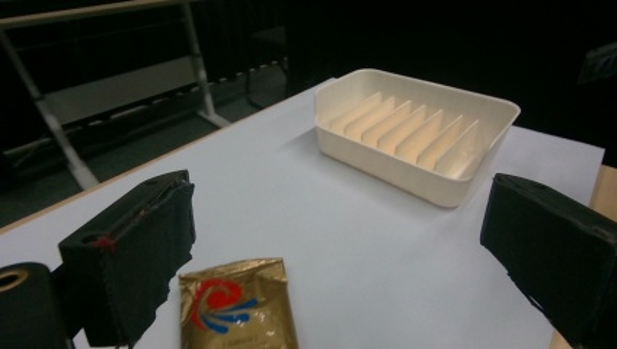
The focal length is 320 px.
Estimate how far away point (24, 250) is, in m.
0.343
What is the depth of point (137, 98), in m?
1.639
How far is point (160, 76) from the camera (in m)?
1.661
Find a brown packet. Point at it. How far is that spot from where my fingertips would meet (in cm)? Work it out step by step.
Where the fingertips would meet: pixel (335, 195), depth ≈ 11.4 cm
Brown packet: pixel (236, 309), depth ≈ 25.4 cm
Forward = object depth - fingertip depth = 25.4 - 11.4 = 14.0 cm
Right of the fingertips ≈ -6.8 cm
Down from the fingertips ≈ 10.1 cm
Straight-line distance = sqrt(forward^2 + right^2 + down^2) = sqrt(14.0^2 + (-6.8)^2 + 10.1^2) = 18.6 cm
